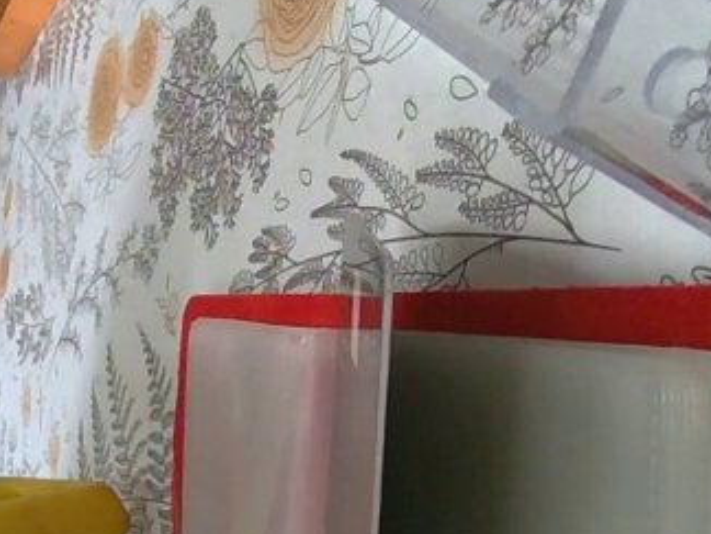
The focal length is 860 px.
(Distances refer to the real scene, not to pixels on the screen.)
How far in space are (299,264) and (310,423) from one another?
4.3 cm

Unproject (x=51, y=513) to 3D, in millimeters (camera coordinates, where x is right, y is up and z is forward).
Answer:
(-77, -62, 211)

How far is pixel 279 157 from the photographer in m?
0.182

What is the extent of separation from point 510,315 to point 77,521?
0.497ft

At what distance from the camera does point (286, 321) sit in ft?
0.509

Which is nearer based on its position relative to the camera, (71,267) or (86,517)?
(86,517)

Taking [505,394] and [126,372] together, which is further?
[126,372]

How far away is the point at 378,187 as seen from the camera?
14.7 centimetres

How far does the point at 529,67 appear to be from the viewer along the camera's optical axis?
119 millimetres

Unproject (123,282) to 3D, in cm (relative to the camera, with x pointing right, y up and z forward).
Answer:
(-7.1, -0.5, 26.5)

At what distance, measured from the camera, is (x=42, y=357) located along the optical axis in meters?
0.350

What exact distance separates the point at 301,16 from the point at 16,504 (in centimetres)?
13.4

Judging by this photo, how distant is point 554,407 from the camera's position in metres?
0.095

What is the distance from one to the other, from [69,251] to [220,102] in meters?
0.144

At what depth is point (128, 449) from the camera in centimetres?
24.3

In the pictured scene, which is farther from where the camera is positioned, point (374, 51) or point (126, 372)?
point (126, 372)

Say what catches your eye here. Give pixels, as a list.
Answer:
- clear plastic container (613, 20)

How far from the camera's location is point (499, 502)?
0.101m
